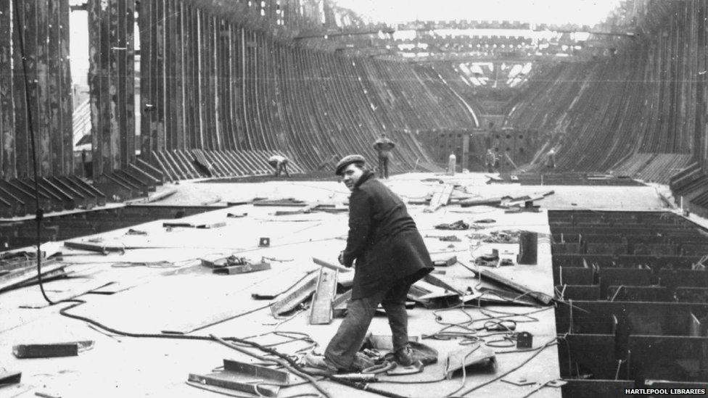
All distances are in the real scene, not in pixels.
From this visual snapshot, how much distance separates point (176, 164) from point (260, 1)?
10943 mm

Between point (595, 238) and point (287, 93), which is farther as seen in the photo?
point (287, 93)

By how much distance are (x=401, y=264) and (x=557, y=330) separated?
3473 mm

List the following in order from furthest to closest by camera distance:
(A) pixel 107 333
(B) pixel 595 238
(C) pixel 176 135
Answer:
(C) pixel 176 135, (B) pixel 595 238, (A) pixel 107 333

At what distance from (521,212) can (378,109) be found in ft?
95.3

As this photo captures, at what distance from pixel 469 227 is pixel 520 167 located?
33.1 meters

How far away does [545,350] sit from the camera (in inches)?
298

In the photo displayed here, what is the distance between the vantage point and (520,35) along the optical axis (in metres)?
50.0

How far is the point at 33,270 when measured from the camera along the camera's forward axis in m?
11.4

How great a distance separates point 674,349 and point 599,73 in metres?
44.3

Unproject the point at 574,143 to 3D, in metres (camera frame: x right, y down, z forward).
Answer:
(10.17, -2.55, 47.06)

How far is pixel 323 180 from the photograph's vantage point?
2864 cm

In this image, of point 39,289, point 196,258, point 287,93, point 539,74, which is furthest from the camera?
point 539,74

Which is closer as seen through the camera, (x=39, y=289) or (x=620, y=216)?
(x=39, y=289)

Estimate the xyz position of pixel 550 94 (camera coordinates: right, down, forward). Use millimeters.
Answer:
(11034, -5852, 57094)

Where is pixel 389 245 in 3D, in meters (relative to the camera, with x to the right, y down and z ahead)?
(0.24, 0.32, 6.93)

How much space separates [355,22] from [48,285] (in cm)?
3889

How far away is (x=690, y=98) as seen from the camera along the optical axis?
29.4m

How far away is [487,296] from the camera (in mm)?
9727

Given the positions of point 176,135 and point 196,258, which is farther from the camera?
point 176,135

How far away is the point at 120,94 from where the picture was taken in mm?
26016

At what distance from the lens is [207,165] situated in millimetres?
31484

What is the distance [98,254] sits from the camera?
13.8m
